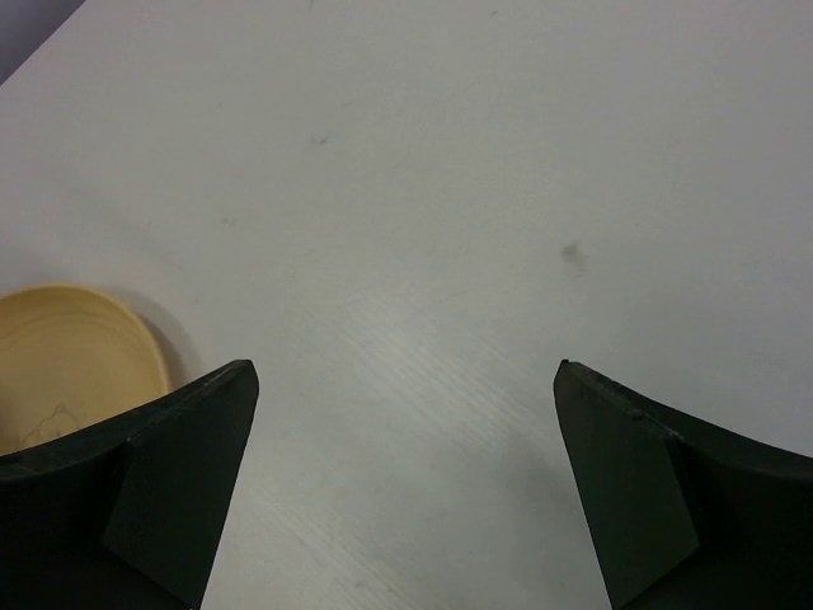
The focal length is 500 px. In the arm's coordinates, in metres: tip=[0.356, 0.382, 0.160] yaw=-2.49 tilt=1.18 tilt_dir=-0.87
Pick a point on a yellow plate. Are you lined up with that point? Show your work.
Yellow plate: pixel (80, 359)
Where the gripper would land if lowered straight down: (442, 420)
Offset right in the image ~ -0.242 m
Offset up in the image ~ 0.044 m
Image right, in the arm's axes = (cos(yaw), sin(yaw)) = (cos(-2.49), sin(-2.49)) = (-0.795, -0.606)
Image up, in the arm's axes = (-sin(yaw), cos(yaw)) = (0.606, -0.795)
Move = offset right * image right + offset up * image up = -0.242 * (-0.795, -0.606) + 0.044 * (0.606, -0.795) = (0.219, 0.112) m
Goal = tip + move = (0.356, 0.382) + (0.219, 0.112) = (0.575, 0.494) m
Length of the move = sqrt(0.219**2 + 0.112**2) = 0.246 m
Lined up (within 0.02 m)? 0.246 >= 0.02, so no
